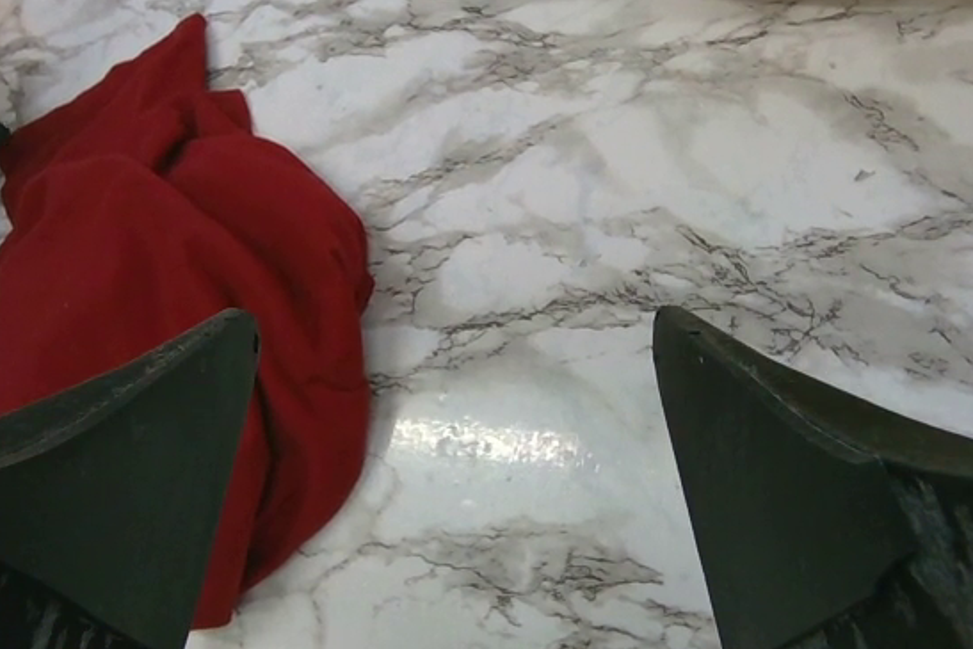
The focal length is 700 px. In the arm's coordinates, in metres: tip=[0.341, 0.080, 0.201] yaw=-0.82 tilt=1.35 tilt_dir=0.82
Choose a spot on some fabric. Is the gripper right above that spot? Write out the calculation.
Fabric: at (160, 217)
Where the gripper would land: (596, 454)
Error right in the picture ≈ -0.194 m
Error up in the picture ≈ 0.113 m
Picture right, in the arm's axes = (cos(yaw), sin(yaw)) = (cos(-0.82), sin(-0.82)) = (0.682, -0.731)
Picture up, in the arm's axes = (-sin(yaw), cos(yaw)) = (0.731, 0.682)
Move = error right · picture right + error up · picture up = -0.194 · (0.682, -0.731) + 0.113 · (0.731, 0.682) = (-0.050, 0.219) m
Target = tip + move = (0.341, 0.080) + (-0.050, 0.219) = (0.291, 0.299) m
Length of the move = √((-0.050)² + 0.219²) = 0.225 m
Lined up (within 0.02 m)? 0.225 ≥ 0.02, so no
